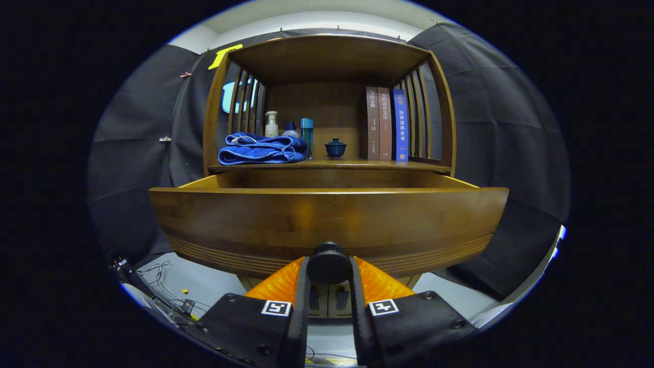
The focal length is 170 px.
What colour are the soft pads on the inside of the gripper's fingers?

The pads are orange.

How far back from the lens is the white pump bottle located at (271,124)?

Roughly 48.0 cm

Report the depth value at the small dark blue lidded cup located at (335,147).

Roughly 51.6 cm

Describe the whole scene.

A brown wooden cabinet with slatted sides stands in front of dark cloth hangings, with its wide drawer pulled open. On the shelf are a folded blue cloth, some bottles, a small lidded cup and a few upright books. A black gripper reaches in from the bottom of the view.

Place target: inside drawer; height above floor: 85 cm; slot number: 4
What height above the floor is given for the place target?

The height given for the place target is 85 cm.

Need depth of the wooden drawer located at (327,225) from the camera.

Roughly 14.4 cm

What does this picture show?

It shows a gripper in front of a wooden cabinet with an open drawer and a shelf holding books and small household items.

